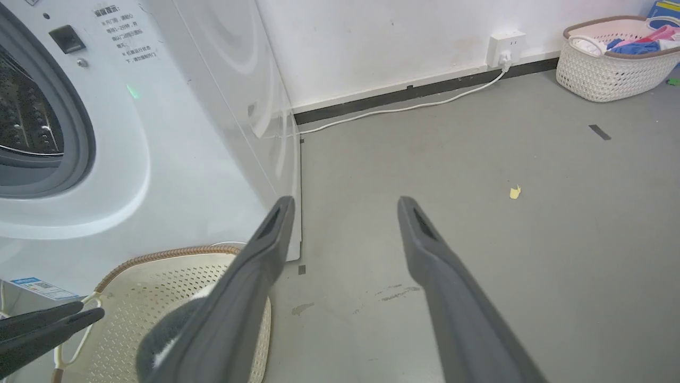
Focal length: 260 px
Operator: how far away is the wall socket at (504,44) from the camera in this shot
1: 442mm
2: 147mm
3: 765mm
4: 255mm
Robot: 3: 765mm
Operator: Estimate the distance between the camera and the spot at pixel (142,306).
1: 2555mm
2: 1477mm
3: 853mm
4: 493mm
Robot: 4: 493mm
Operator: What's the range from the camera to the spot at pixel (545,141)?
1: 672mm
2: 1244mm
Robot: 1: 672mm
